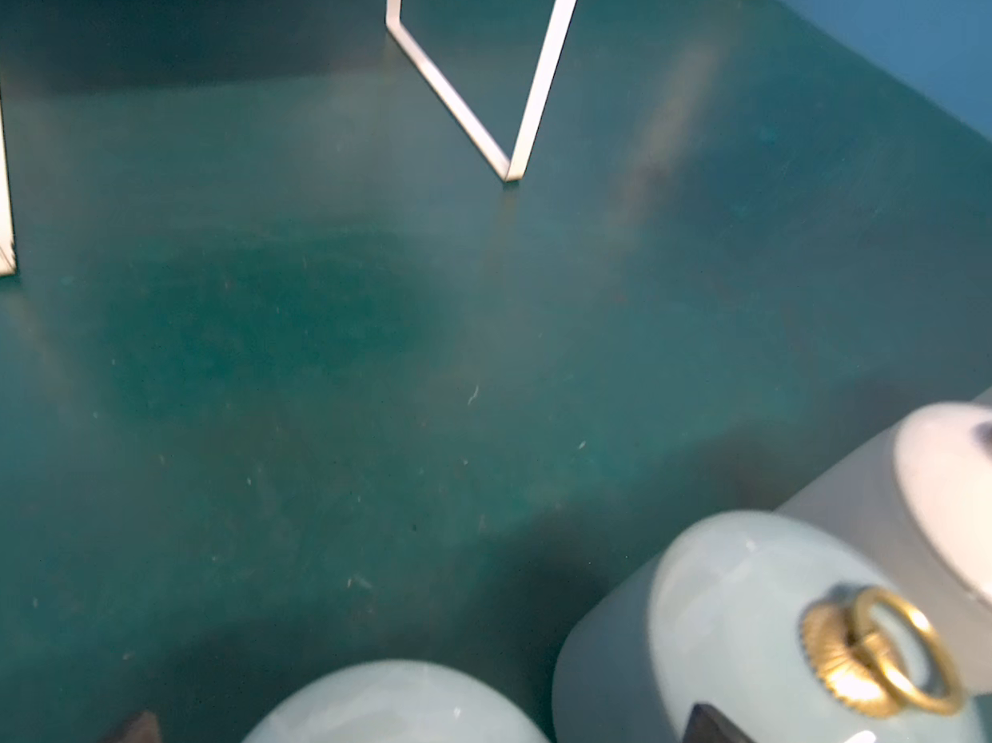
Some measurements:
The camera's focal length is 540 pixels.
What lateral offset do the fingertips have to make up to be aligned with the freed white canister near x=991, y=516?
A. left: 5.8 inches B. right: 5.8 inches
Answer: B
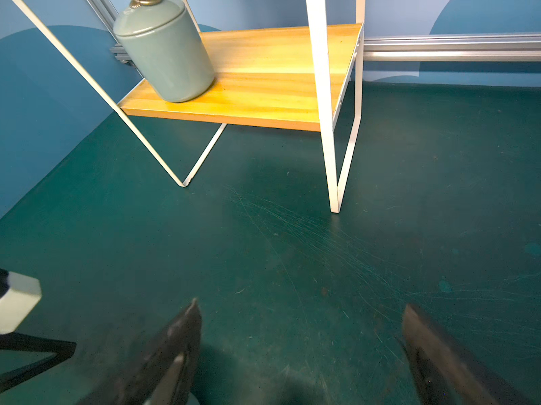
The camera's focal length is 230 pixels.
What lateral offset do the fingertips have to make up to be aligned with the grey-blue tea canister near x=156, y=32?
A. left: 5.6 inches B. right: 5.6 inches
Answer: A
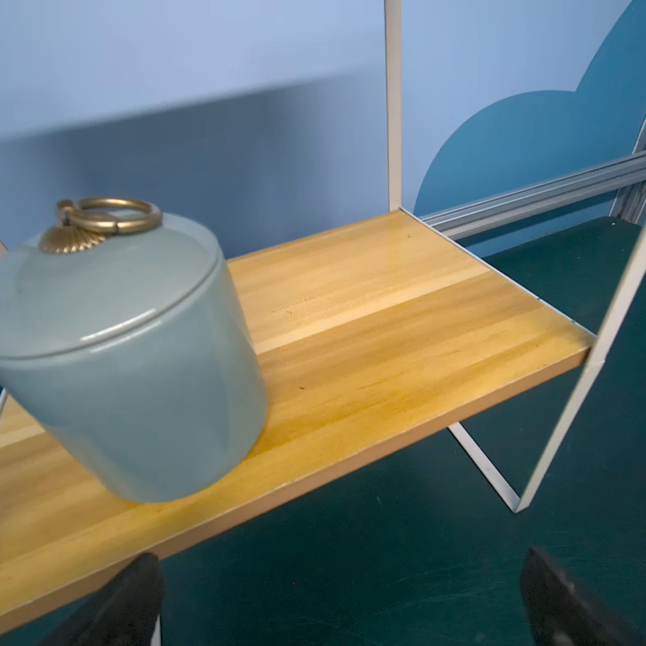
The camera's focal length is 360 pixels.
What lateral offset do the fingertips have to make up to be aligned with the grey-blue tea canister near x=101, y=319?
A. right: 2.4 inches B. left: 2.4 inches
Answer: B
